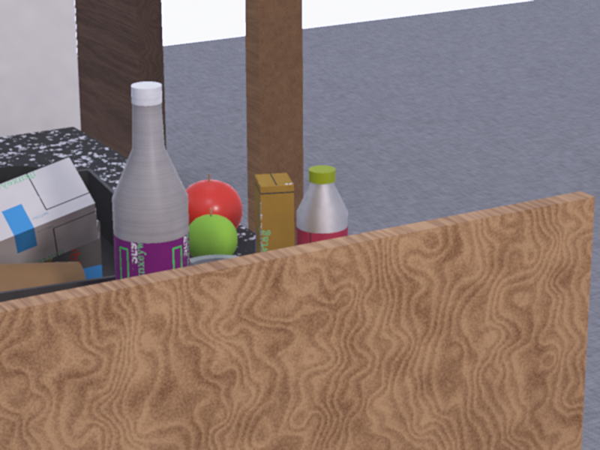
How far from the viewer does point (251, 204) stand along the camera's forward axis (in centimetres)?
371.1

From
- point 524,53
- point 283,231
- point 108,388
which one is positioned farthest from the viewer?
point 524,53

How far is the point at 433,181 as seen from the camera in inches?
201.97

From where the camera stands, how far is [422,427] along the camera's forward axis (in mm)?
1544

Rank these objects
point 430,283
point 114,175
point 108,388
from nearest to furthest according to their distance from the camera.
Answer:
point 108,388
point 430,283
point 114,175

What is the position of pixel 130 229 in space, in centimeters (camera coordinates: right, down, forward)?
(-16.7, 0.4, 167.8)

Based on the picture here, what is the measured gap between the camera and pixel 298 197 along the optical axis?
3.716 m

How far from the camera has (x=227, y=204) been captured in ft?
6.911

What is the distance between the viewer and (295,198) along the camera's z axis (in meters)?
3.713

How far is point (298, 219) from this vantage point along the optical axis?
1883 millimetres

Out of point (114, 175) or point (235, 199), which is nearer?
point (235, 199)

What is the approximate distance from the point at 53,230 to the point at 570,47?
523.5 centimetres

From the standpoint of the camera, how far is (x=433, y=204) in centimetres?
491.2

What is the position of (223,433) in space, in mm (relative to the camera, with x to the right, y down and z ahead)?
(-64, 176, 1436)

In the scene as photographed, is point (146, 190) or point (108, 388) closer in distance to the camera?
point (108, 388)

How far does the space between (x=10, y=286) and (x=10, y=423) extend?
0.489m

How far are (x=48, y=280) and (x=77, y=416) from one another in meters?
0.484

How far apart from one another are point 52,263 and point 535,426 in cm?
56.7

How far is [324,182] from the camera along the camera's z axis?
6.121ft

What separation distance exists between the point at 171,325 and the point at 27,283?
473 mm

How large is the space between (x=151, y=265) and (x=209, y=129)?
4.038m

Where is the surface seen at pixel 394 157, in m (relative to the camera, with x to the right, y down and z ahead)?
(0.298, -0.215, 5.378)

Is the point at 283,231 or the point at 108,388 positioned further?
the point at 283,231
